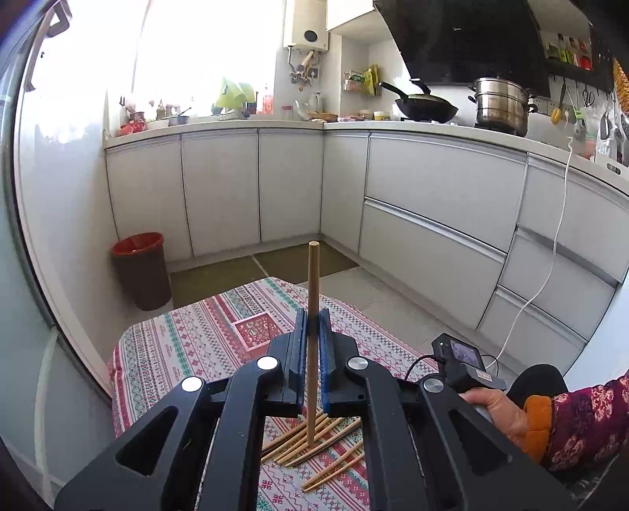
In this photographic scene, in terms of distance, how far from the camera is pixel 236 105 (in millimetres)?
1290

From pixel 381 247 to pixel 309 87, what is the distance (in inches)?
56.55

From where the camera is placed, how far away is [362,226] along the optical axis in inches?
48.07

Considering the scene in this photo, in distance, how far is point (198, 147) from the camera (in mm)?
995

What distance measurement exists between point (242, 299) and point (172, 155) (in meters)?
0.835

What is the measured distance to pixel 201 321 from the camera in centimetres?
52.9

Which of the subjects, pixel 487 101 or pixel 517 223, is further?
pixel 487 101

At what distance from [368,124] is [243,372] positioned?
45.13 inches

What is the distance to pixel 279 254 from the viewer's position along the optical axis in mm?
1459

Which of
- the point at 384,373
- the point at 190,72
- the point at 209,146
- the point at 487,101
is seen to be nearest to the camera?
the point at 384,373

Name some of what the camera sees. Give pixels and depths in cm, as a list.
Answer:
- pink basket [255,332]: 39.9 cm

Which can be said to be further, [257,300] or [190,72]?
[190,72]

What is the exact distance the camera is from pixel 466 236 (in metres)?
0.729

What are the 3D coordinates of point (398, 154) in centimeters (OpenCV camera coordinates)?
(35.1, -42.8, 90.7)

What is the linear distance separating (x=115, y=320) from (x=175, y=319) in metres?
0.478

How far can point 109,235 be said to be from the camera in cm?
80.5

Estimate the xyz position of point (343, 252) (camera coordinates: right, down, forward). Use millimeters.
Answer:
(179, -25, 1487)

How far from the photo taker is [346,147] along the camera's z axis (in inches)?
46.53
